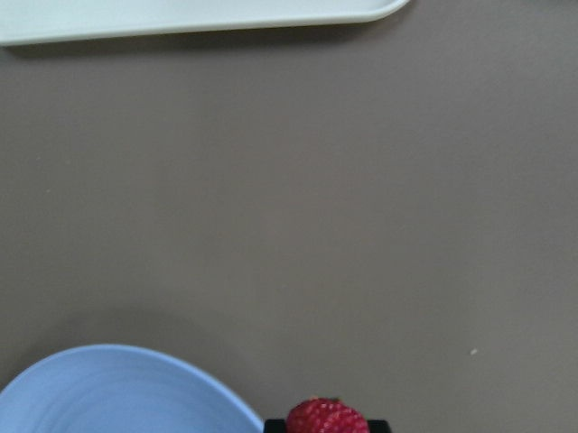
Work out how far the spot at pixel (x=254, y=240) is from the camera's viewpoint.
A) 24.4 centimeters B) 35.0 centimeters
A
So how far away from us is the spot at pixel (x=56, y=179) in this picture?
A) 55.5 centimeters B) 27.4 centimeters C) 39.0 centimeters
B
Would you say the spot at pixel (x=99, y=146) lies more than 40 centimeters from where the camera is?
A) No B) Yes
A
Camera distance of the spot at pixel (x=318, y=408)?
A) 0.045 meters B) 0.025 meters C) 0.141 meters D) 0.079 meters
C
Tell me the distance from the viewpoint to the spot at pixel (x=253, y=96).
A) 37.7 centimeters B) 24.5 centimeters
B
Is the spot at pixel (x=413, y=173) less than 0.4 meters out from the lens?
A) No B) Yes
B
